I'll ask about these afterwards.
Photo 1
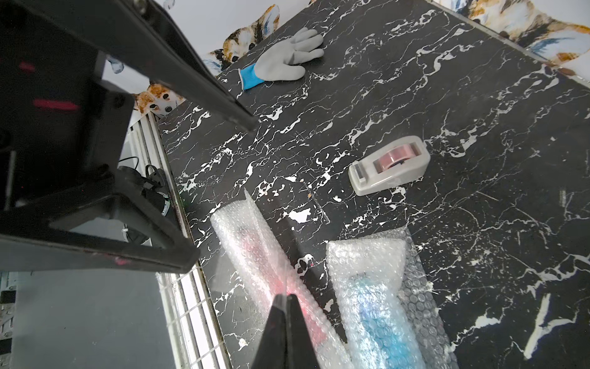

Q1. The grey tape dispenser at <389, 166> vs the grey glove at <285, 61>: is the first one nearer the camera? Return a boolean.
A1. true

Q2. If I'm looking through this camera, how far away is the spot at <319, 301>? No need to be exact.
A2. 34 cm

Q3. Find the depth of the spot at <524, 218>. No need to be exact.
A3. 31 cm

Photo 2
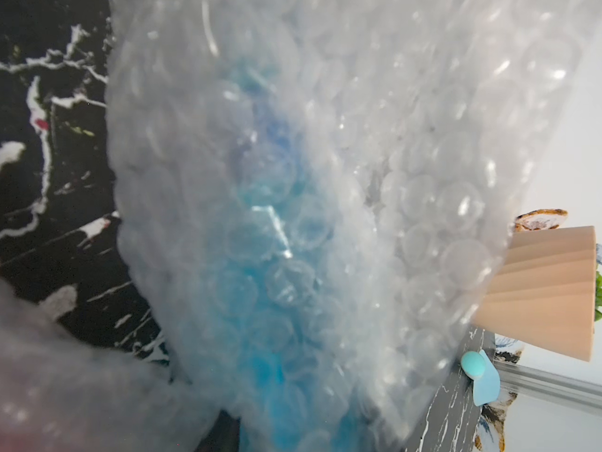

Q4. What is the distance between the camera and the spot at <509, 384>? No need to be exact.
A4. 63 cm

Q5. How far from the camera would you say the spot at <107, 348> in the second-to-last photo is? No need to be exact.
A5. 40 cm

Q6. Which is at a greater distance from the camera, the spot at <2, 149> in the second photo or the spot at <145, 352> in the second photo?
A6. the spot at <145, 352> in the second photo

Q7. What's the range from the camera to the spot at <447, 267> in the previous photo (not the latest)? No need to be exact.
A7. 32 cm

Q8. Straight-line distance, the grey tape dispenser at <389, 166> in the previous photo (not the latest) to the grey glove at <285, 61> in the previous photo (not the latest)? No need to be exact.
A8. 36 cm

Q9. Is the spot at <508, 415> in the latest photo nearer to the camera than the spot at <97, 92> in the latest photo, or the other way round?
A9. the spot at <97, 92> in the latest photo

